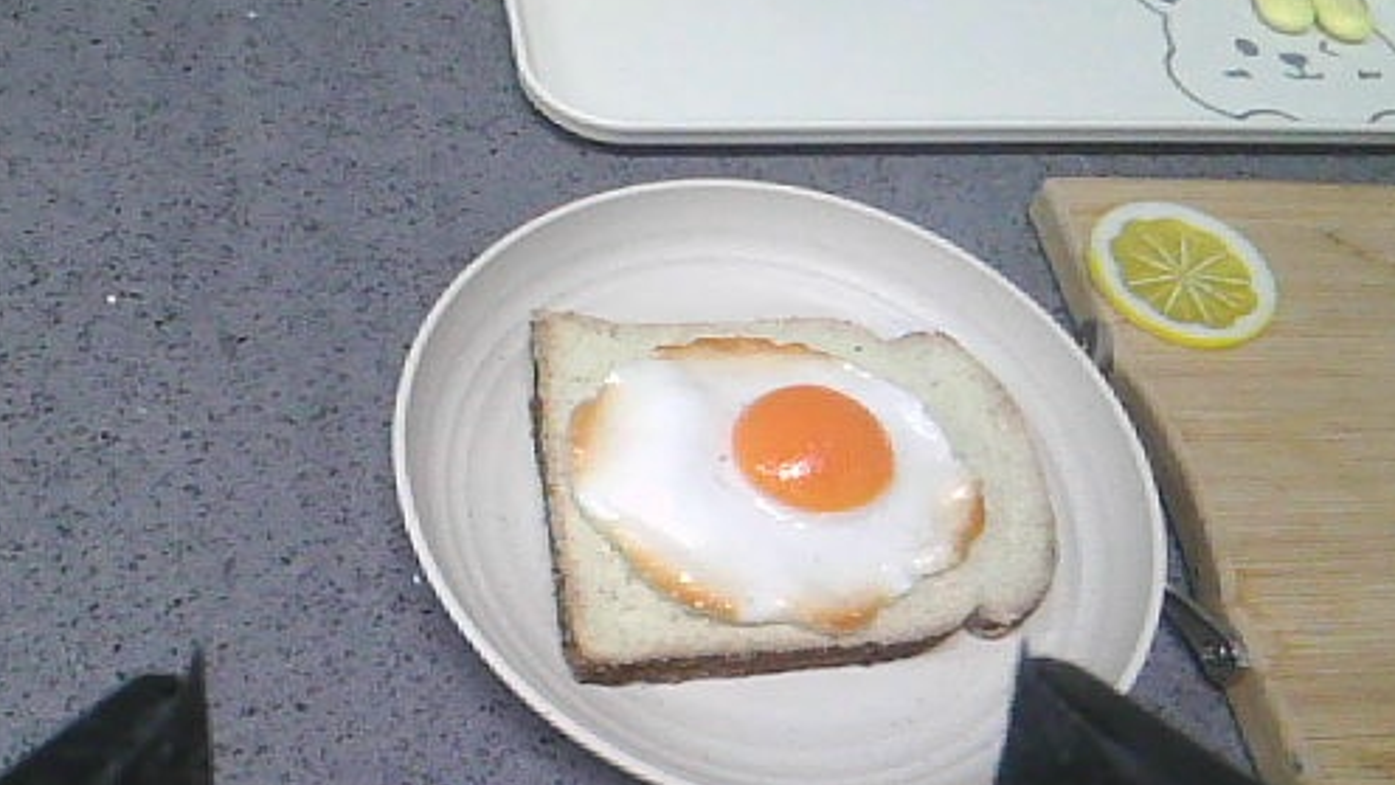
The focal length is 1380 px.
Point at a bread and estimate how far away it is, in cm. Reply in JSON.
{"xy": [625, 634], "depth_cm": 32.3}
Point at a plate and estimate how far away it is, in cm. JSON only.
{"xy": [887, 741], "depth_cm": 33.2}
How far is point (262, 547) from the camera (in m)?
0.34
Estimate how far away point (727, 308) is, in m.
0.40
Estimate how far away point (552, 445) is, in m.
0.35
